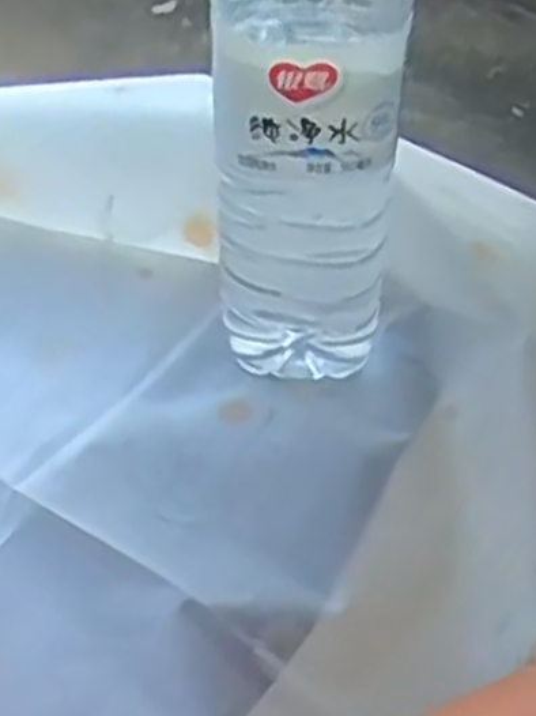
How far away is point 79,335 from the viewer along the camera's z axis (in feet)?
1.435

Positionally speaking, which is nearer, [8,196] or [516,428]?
[516,428]

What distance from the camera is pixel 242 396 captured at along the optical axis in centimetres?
41.1

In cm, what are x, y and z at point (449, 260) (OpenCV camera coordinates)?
(6.8, -3.7, 40.9)

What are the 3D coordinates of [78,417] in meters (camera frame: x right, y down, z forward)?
(-0.073, 0.023, 0.406)

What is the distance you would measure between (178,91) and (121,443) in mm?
150

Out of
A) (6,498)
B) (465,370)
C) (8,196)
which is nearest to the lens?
(6,498)

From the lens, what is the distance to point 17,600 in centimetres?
34.9

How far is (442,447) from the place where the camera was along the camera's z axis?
402 millimetres

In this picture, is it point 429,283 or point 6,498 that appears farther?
point 429,283

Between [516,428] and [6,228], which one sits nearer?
[516,428]

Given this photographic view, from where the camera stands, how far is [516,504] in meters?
0.389

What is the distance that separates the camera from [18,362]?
42.5cm

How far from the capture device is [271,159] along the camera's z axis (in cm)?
34.2

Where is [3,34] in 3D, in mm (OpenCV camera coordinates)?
(-411, -500, 1651)

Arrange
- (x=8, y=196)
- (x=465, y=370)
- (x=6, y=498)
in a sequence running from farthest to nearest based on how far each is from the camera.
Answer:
(x=8, y=196)
(x=465, y=370)
(x=6, y=498)

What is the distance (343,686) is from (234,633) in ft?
0.132

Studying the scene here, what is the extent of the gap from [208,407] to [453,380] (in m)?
0.095

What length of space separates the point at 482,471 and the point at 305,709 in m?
0.114

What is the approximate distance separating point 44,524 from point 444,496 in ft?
0.472

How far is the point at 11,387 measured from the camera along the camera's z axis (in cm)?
41.5

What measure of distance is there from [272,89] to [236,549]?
0.499 feet

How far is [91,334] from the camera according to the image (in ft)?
1.434
